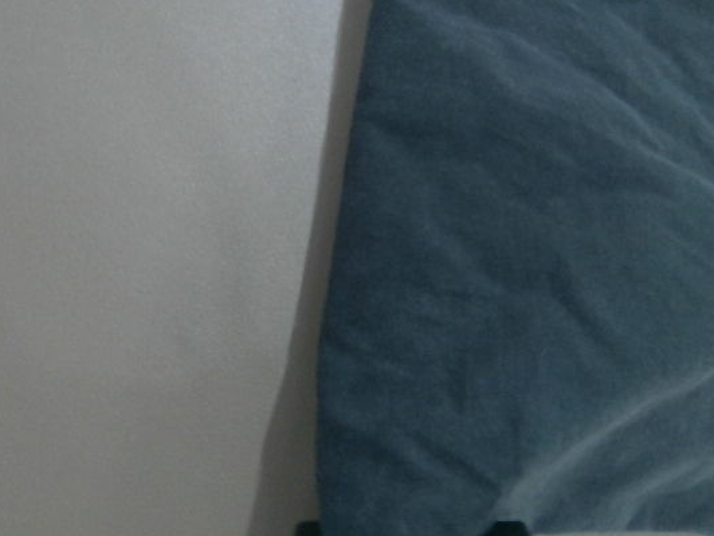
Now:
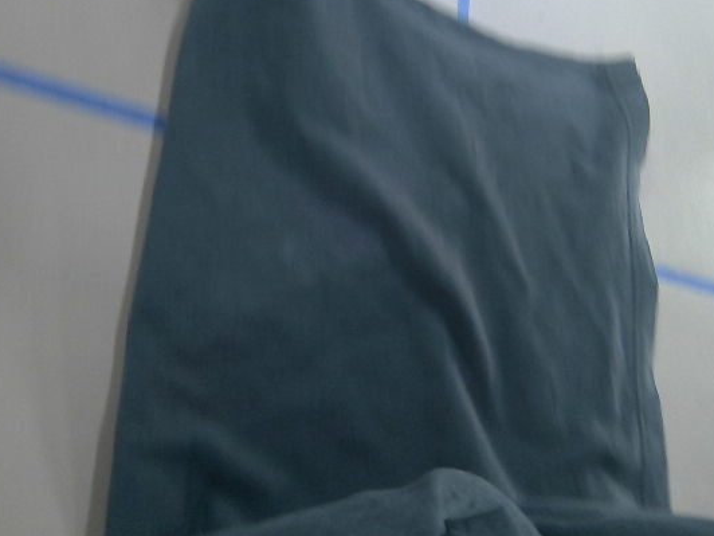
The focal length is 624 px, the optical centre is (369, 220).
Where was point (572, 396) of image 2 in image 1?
out of view
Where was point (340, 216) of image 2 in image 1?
out of view
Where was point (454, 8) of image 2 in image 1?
out of view
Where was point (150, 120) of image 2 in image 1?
out of view
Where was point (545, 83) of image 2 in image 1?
out of view
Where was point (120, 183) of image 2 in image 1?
out of view
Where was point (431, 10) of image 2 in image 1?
out of view
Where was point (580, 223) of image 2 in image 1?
out of view
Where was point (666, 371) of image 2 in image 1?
out of view
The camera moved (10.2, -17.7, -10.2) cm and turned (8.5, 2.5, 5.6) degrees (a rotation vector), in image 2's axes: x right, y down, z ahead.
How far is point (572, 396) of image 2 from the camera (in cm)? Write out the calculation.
Same point in image 1: out of view, so can't triangulate
Depth ~ 39.6 cm
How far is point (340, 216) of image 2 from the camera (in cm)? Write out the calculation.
Same point in image 1: out of view, so can't triangulate
Depth ~ 36.5 cm
